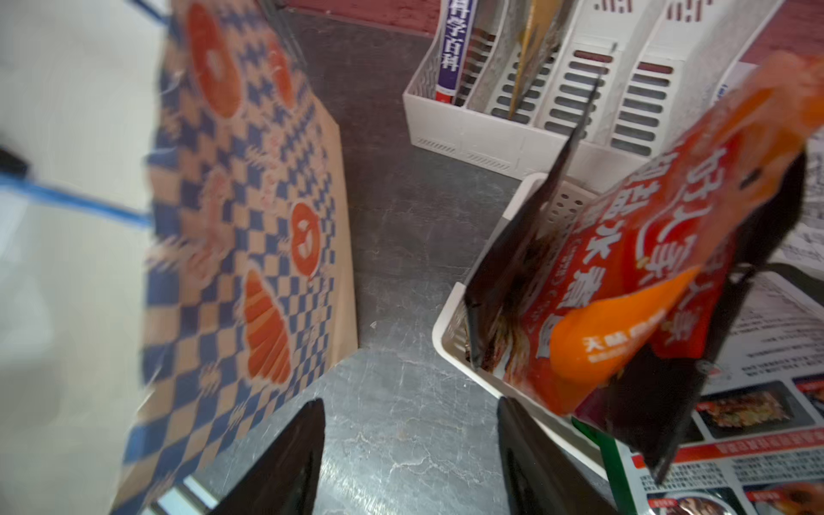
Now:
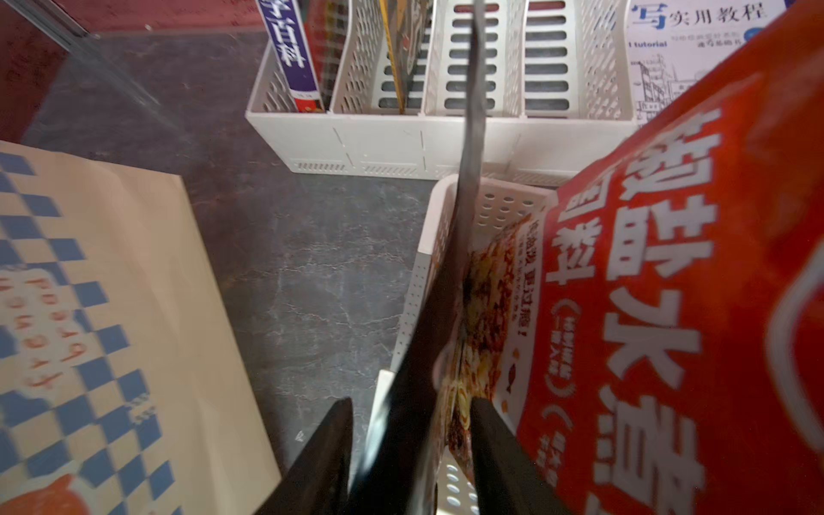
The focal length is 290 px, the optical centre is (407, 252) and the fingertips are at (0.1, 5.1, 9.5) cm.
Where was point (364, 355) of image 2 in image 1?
[432, 287]
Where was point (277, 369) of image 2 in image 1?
[368, 276]
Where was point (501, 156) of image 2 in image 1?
[581, 175]
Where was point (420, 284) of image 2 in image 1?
[495, 238]
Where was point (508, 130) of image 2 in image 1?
[594, 154]
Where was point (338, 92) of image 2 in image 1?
[472, 94]
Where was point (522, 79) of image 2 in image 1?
[614, 121]
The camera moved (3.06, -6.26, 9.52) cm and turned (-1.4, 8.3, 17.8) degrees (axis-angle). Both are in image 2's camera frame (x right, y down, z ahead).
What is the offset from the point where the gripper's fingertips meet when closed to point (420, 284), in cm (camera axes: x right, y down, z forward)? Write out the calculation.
Same point in image 1: (495, 238)
Lens distortion: small
Corrected for the turn = (495, 238) rotated by (1.4, -8.3, -17.8) degrees = (442, 212)
Disparity in y = 212 - 284 = -72 px
Pixels from centre = 212 - 252 = -40 px
Depth = (focal length · move down - pixels from centre · move ahead) / disparity = (290 · (-6.26) - (-40) · 9.52) / (-72) = (-1815.4 - (-380.8)) / (-72) = -1434.6 / (-72) = 19.9 cm
Right of the camera = (x - centre x) · depth / focal length = (420 - 407) · 19.9 / 290 = 0.9 cm
Down from the camera = (y - centre y) · depth / focal length = (284 - 252) · 19.9 / 290 = 2.2 cm
From the fingertips = (right, down, depth) - fingertips = (0.9, 2.2, 19.9) - (0.1, 5.1, 9.5) = (0.8, -2.9, 10.4) cm
Between the fingers? no
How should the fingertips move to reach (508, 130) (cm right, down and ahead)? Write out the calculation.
Same point in image 1: (594, 154)
Lens distortion: small
Corrected for the turn = (594, 154) rotated by (1.4, -8.3, -17.8) degrees = (505, 110)
Disparity in y = 110 - 130 = -20 px
Pixels from centre = 110 - 252 = -142 px
Depth = (focal length · move down - pixels from centre · move ahead) / disparity = (290 · (-6.26) - (-142) · 9.52) / (-20) = (-1815.4 - (-1351.84)) / (-20) = -463.56 / (-20) = 23.2 cm
Right of the camera ≈ 8.2 cm
Down from the camera ≈ -9.1 cm
From the fingertips = (right, down, depth) - fingertips = (8.2, -9.1, 23.2) - (0.1, 5.1, 9.5) = (8.1, -14.2, 13.7) cm
Between the fingers? no
